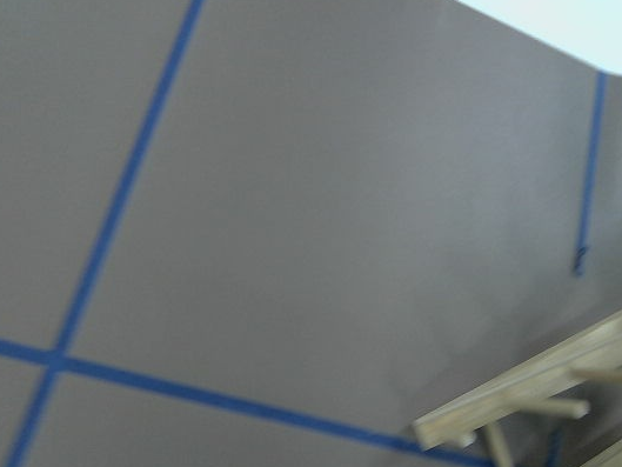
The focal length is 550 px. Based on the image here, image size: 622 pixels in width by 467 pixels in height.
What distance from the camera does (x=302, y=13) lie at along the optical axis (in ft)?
1.544

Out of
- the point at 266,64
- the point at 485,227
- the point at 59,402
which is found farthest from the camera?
the point at 485,227

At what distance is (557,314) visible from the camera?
0.490 meters

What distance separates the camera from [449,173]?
1.588 feet

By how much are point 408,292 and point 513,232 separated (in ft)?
0.398

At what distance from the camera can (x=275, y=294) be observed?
1.374 feet

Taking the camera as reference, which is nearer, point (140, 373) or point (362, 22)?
point (140, 373)

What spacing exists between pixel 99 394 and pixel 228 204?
0.161m

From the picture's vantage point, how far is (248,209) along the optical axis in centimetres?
42.5

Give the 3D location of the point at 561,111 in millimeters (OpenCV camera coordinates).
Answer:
(247, -121, 535)

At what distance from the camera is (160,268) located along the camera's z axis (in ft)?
1.305

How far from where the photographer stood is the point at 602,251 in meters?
0.518

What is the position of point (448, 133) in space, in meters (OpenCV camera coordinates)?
(0.124, -0.090, 0.491)

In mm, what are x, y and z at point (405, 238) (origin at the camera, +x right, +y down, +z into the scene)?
(79, 4, 459)

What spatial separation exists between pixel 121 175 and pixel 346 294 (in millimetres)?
192

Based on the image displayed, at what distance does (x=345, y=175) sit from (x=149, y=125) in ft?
0.519

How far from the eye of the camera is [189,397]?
0.387 meters

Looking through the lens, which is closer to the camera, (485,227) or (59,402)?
(59,402)

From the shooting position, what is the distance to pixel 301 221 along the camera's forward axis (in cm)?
43.5

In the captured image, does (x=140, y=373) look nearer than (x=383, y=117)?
Yes

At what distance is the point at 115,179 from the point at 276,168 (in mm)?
121

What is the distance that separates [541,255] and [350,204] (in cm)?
18.9

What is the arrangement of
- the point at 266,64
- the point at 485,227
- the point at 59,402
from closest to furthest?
the point at 59,402 → the point at 266,64 → the point at 485,227
